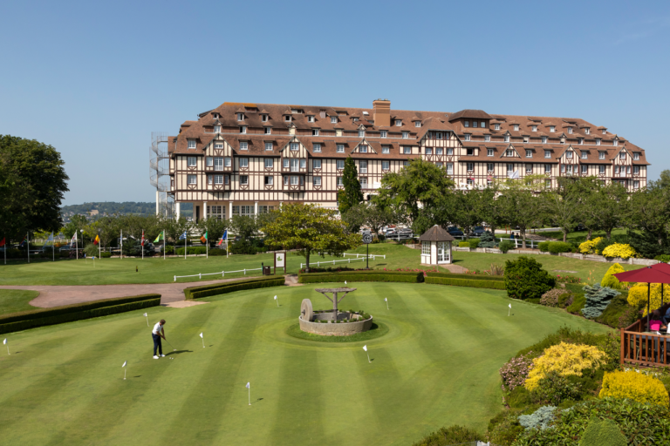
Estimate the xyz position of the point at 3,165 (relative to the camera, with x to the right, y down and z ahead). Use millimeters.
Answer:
(-44066, -7606, 64500)

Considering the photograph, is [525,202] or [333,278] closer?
[333,278]

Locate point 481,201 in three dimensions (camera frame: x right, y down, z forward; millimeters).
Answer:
(19280, -2820, 63938)

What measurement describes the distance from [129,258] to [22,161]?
78.3 ft

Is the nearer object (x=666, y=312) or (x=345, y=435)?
(x=345, y=435)

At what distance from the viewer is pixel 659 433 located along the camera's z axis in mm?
10008

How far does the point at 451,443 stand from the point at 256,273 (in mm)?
40064

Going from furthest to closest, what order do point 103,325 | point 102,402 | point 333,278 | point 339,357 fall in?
1. point 333,278
2. point 103,325
3. point 339,357
4. point 102,402

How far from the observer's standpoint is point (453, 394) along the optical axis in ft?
54.9

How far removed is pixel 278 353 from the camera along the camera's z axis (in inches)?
842

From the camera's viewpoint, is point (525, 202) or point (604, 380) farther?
point (525, 202)

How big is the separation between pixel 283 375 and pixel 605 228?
48.1m

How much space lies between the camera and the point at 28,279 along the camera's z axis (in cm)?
4506

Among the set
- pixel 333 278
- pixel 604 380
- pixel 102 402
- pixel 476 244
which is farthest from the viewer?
pixel 476 244

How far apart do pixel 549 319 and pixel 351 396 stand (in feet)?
53.8

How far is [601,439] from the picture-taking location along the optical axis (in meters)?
9.07

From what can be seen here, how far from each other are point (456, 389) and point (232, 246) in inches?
2171

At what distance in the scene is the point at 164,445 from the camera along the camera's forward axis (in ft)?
42.4

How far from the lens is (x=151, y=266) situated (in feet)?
187

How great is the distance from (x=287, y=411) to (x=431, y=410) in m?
4.55

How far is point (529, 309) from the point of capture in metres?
30.4

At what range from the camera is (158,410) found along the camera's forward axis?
15.2m

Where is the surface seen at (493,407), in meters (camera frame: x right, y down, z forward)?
(5.12, 5.97, 15.67)
